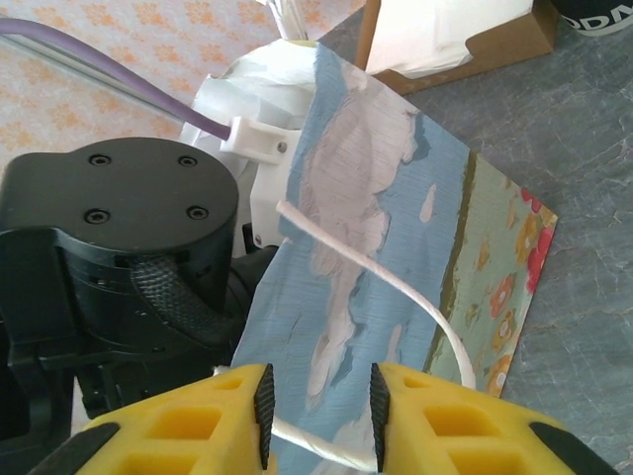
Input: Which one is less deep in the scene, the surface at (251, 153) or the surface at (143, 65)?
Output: the surface at (251, 153)
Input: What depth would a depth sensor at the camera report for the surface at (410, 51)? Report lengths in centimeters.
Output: 43.0 cm
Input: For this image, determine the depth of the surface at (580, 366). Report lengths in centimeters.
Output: 28.3 cm
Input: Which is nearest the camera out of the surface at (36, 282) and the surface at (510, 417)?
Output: the surface at (510, 417)
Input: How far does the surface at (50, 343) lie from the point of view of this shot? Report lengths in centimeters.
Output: 12.0 cm
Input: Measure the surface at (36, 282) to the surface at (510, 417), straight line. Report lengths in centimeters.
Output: 11.9 cm
